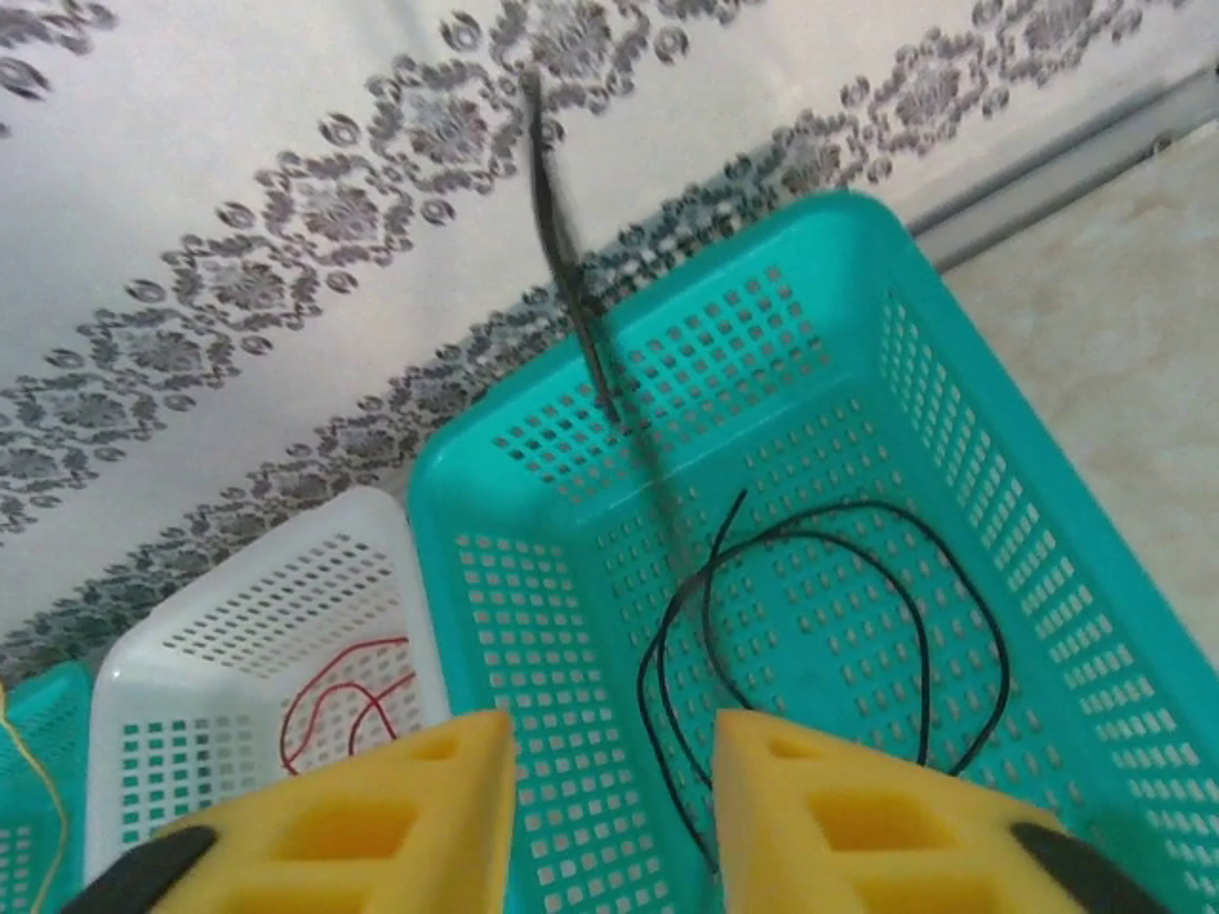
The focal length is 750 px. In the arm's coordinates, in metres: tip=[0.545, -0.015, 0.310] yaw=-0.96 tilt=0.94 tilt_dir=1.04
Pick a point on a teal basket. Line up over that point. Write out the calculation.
Teal basket: pixel (806, 366)
Going straight down, the gripper lands at: (935, 754)
Offset right in the picture ≈ -0.030 m
Offset up in the picture ≈ 0.189 m
Picture right, in the arm's axes = (cos(yaw), sin(yaw)) = (cos(-0.96), sin(-0.96)) = (0.574, -0.819)
Picture up, in the arm's axes = (-sin(yaw), cos(yaw)) = (0.819, 0.574)
Move = offset right * picture right + offset up * picture up = -0.030 * (0.574, -0.819) + 0.189 * (0.819, 0.574) = (0.138, 0.133) m
New position = tip + move = (0.545, -0.015) + (0.138, 0.133) = (0.683, 0.118) m
Distance to move = sqrt(0.138^2 + 0.133^2) = 0.192 m
Already lined up (within 0.02 m)? 0.192 >= 0.02, so no
